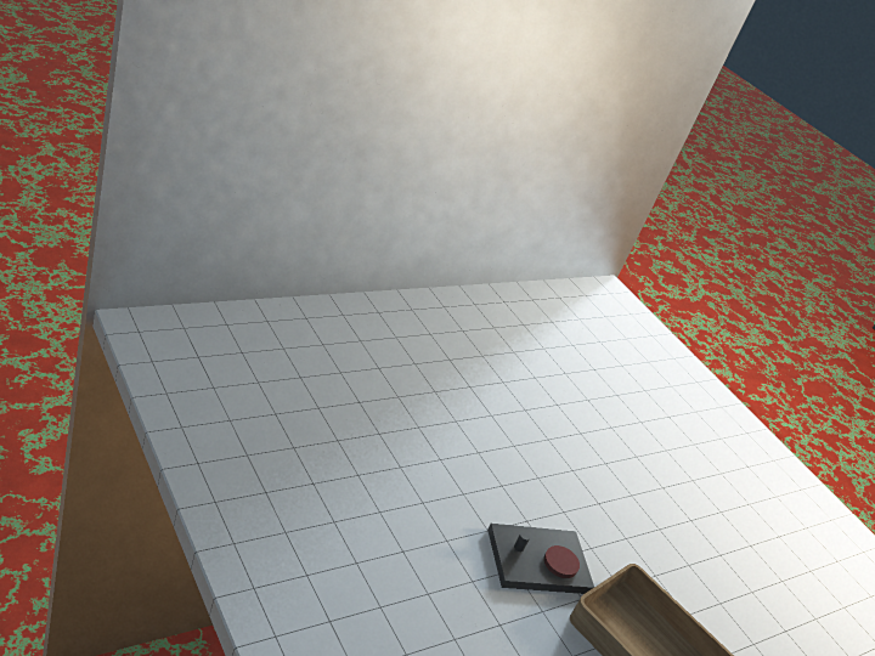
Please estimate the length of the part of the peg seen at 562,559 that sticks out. 0.7 cm
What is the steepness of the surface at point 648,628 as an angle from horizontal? 0°
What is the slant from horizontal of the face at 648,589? 90°
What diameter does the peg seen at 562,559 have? 4.2 cm
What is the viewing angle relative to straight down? 56°
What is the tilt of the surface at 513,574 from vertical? 90°
